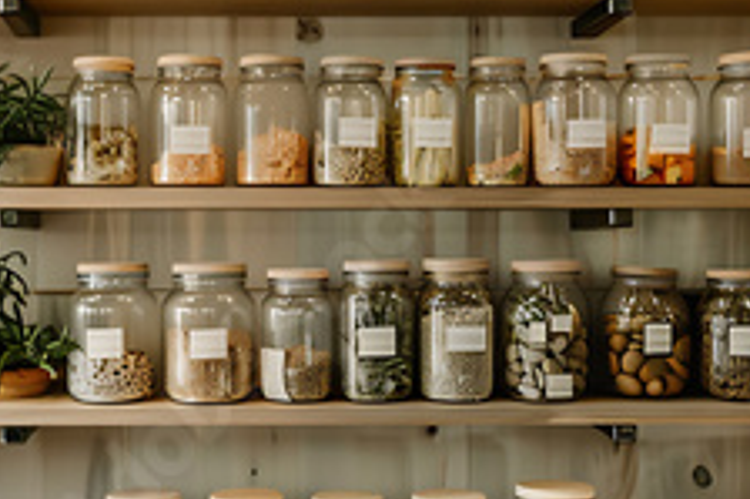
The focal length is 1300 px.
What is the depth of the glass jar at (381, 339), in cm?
191.7
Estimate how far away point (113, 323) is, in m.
1.957
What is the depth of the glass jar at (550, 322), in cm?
193.7
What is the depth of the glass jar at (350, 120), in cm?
192.0
